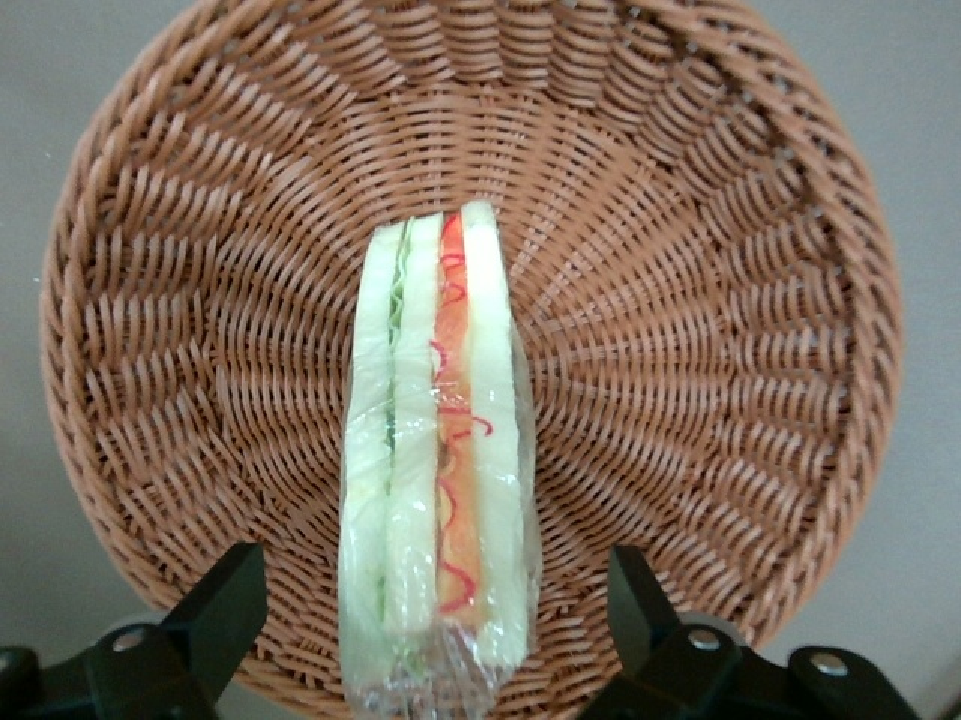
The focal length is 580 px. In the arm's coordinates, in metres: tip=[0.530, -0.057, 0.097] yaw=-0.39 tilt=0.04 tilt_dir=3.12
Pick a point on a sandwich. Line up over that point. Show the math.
Sandwich: at (437, 449)
Spot straight below the gripper: (441, 554)
Offset right in the picture ≈ 0.000 m
Offset up in the picture ≈ 0.031 m
Picture right, in the arm's axes = (cos(yaw), sin(yaw)) = (cos(-0.39), sin(-0.39)) = (0.925, -0.380)
Picture up, in the arm's axes = (-sin(yaw), cos(yaw)) = (0.380, 0.925)
Move = offset right × picture right + offset up × picture up = 0.000 × (0.925, -0.380) + 0.031 × (0.380, 0.925) = (0.012, 0.029) m
Target = tip + move = (0.530, -0.057) + (0.012, 0.029) = (0.542, -0.028) m
Distance to move = √(0.012² + 0.029²) = 0.031 m
Lined up to begin with (within 0.02 m)? 0.031 ≥ 0.02, so no
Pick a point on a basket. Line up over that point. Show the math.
Basket: at (721, 300)
Spot straight below the gripper: (441, 554)
Offset right in the picture ≈ 0.104 m
Offset up in the picture ≈ 0.065 m
Picture right, in the arm's axes = (cos(yaw), sin(yaw)) = (cos(-0.39), sin(-0.39)) = (0.925, -0.380)
Picture up, in the arm's axes = (-sin(yaw), cos(yaw)) = (0.380, 0.925)
Move = offset right × picture right + offset up × picture up = 0.104 × (0.925, -0.380) + 0.065 × (0.380, 0.925) = (0.121, 0.021) m
Target = tip + move = (0.530, -0.057) + (0.121, 0.021) = (0.651, -0.036) m
Distance to move = √(0.121² + 0.021²) = 0.123 m
Lined up to begin with (within 0.02 m)? 0.123 ≥ 0.02, so no
